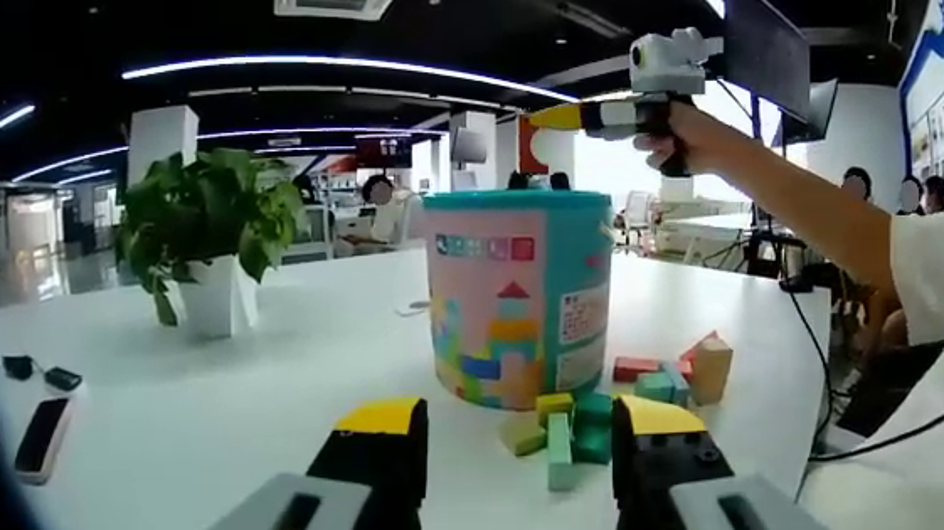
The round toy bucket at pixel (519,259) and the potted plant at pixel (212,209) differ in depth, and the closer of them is the round toy bucket.
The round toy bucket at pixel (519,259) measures 170 mm across.
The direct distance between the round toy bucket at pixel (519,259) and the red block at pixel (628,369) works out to 190 mm.
